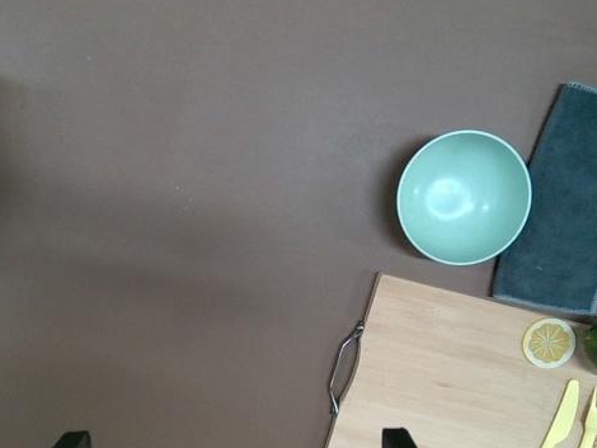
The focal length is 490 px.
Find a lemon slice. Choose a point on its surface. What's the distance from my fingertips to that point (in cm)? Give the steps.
Where the fingertips would meet: at (238, 437), depth ≈ 16.4 cm
Lemon slice: at (549, 339), depth ≈ 54.6 cm
Ahead = object depth - fingertip depth = 54.6 - 16.4 = 38.2 cm
Right of the fingertips ≈ 32.3 cm
Down from the fingertips ≈ 3.1 cm
Straight-line distance = √(ahead² + right² + down²) = √(38.2² + 32.3² + 3.1²) = 50.1 cm
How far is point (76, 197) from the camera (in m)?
0.542
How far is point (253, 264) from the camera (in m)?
0.551
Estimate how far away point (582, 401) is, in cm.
56.0
